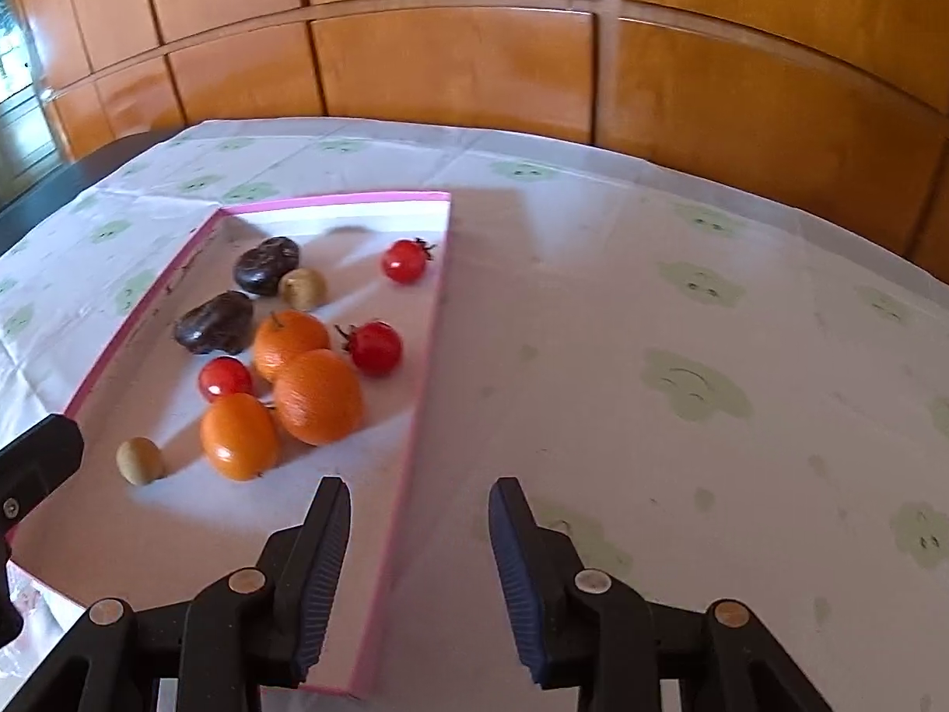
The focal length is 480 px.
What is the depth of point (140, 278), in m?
0.355
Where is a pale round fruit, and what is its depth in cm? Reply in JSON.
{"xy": [141, 464], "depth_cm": 19.5}
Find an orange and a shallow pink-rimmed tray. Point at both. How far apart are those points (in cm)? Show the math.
Orange: pixel (318, 401), depth ~ 19.2 cm
Shallow pink-rimmed tray: pixel (102, 538), depth ~ 18.6 cm
Difference in the image plane ~ 13.5 cm
Depth difference = 19.2 - 18.6 = 0.6 cm
Distance = sqrt(difference in the image plane**2 + depth difference**2) = sqrt(13.5**2 + 0.6**2) = 13.5 cm
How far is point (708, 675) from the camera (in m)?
0.054
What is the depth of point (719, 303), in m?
0.269
